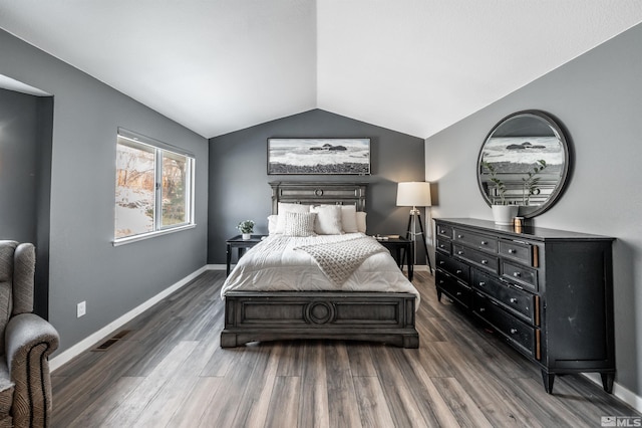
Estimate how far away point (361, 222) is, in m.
4.623
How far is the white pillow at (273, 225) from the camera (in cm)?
455.1
